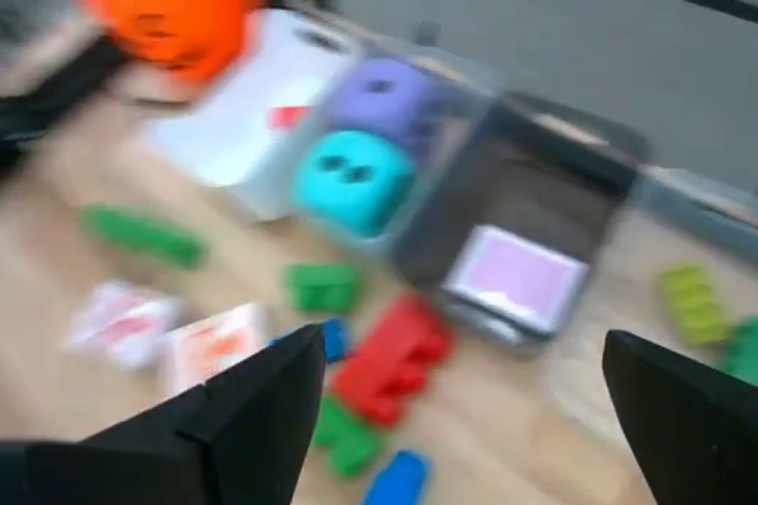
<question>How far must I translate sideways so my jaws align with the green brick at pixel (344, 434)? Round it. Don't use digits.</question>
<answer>left by seven centimetres</answer>
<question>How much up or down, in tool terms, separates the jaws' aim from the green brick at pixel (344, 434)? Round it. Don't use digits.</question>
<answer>down by nineteen centimetres</answer>
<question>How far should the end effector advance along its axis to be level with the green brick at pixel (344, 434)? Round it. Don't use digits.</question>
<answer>nineteen centimetres</answer>
